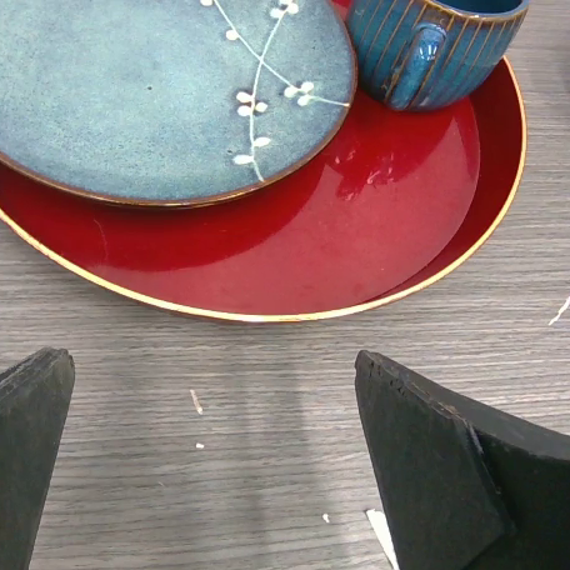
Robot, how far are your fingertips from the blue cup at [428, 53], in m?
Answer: 0.178 m
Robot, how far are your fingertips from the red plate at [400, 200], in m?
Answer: 0.157 m
